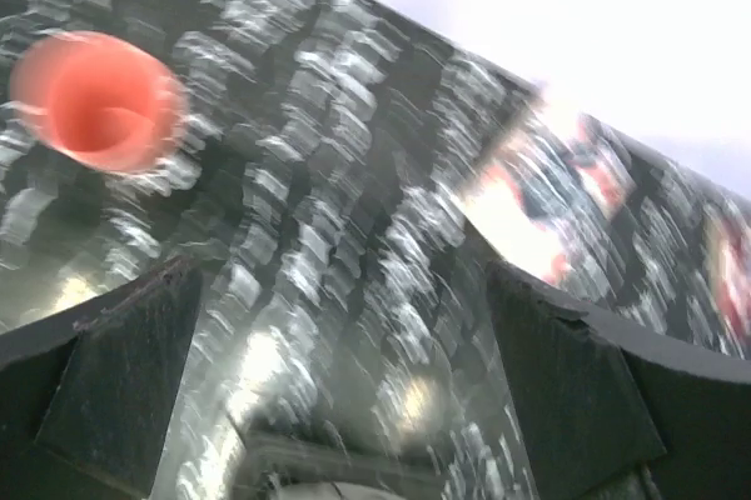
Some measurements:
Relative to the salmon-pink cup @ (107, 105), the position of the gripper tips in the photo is lower.
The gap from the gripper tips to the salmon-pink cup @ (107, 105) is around 0.282 m.
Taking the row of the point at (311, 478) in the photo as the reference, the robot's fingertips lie above it.
